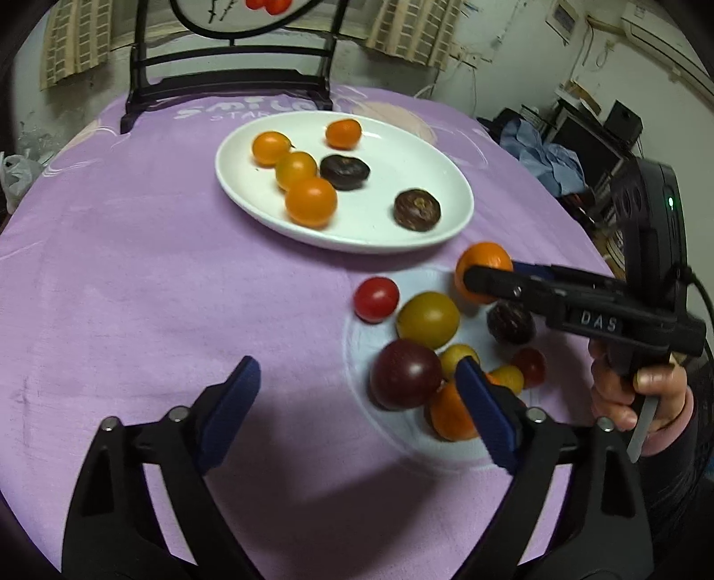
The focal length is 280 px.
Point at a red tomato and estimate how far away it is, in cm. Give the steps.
Pixel: (378, 295)
Opposite edges: (358, 316), (393, 281)
Span in the image = sqrt((393 - 358)^2 + (316 - 281)^2) = 49 px
True span ≈ 3.1 cm
Depth = focal length * true span / span in the image = 280 * 3.1 / 49 = 17.7 cm
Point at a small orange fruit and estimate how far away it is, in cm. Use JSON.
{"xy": [343, 134], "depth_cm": 28.5}
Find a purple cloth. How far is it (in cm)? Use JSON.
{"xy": [137, 284], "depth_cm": 14.2}
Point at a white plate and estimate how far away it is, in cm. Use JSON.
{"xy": [402, 162], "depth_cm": 32.0}
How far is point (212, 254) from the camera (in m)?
0.174
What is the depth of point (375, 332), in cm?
17.5
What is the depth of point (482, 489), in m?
0.120
